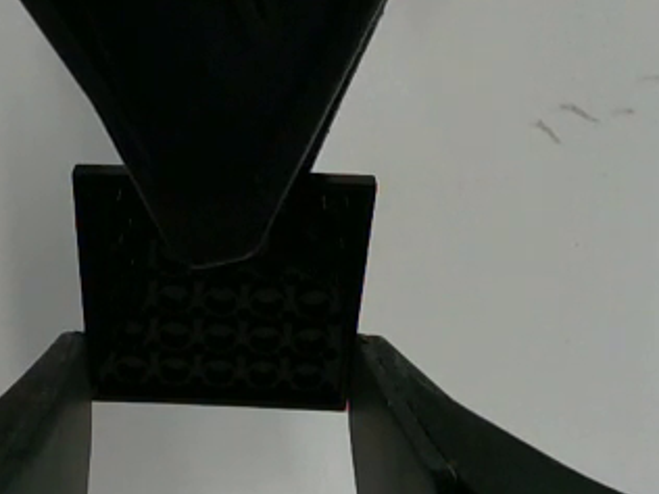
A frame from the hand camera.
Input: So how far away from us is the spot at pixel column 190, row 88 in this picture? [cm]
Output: Around 9.6 centimetres.
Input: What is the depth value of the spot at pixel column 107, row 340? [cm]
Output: 14.0 centimetres.
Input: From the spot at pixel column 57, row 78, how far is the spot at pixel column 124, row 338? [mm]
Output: Best guess: 218 millimetres.
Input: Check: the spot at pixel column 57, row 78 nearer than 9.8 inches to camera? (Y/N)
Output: N
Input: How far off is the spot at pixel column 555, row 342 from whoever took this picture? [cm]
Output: It's roughly 34.7 centimetres from the lens.
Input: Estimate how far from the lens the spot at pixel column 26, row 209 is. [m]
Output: Close to 0.315 metres.
